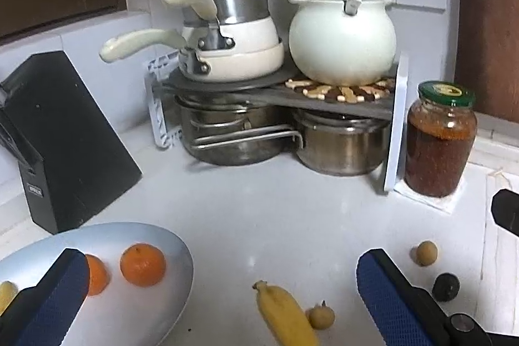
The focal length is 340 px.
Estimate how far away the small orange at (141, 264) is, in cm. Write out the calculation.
Real size ≈ 4.8 cm
Endpoints: (121, 257), (165, 272)
Apparent size = √((165 - 121)² + (272 - 257)²) = 46 px
Depth = focal length × real size / apparent size = 340 × 4.8 / 46 = 35.5 cm
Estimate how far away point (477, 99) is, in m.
0.415
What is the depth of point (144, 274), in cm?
32.4
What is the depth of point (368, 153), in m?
0.473
